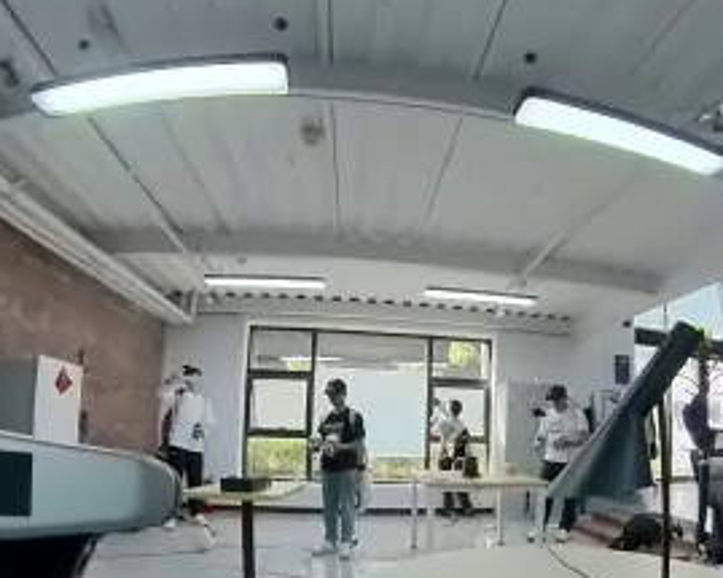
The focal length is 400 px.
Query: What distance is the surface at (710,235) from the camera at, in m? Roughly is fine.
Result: Roughly 2.5m.
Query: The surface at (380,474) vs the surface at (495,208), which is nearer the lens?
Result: The surface at (495,208).
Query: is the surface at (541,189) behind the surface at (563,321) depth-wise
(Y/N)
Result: N.
